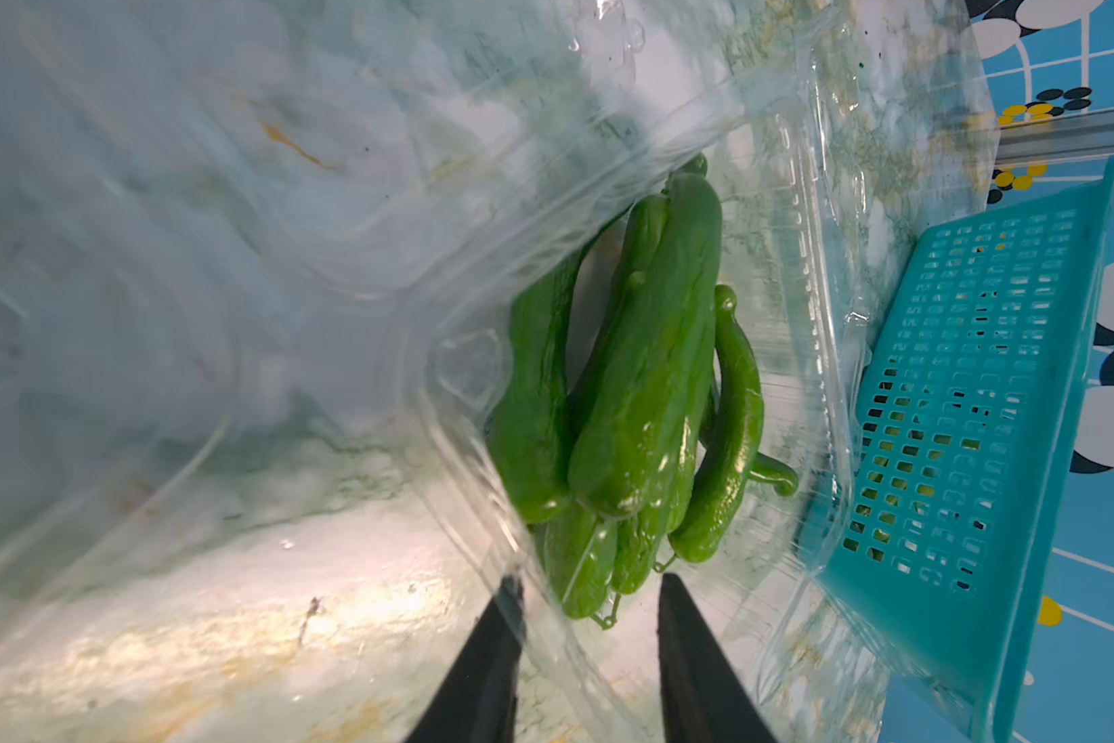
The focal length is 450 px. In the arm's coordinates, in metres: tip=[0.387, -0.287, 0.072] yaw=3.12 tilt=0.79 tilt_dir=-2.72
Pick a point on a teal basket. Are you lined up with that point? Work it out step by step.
Teal basket: at (974, 378)
Spot straight below the gripper: (457, 501)
Gap right in the image ≈ 0.293 m
Gap up in the image ≈ 0.000 m
Image right, in the arm's axes = (cos(yaw), sin(yaw)) = (cos(3.12), sin(3.12)) = (-1.000, 0.022)
Image up, in the arm's axes = (-sin(yaw), cos(yaw)) = (-0.022, -1.000)
Move = gap right × image right + gap up × image up = 0.293 × (-1.000, 0.022) + 0.000 × (-0.022, -1.000) = (-0.293, 0.006) m
Target = tip + move = (0.387, -0.287) + (-0.293, 0.006) = (0.094, -0.281) m
Length of the move = √((-0.293)² + 0.006²) = 0.293 m
Lined up (within 0.02 m)? 0.293 ≥ 0.02, so no
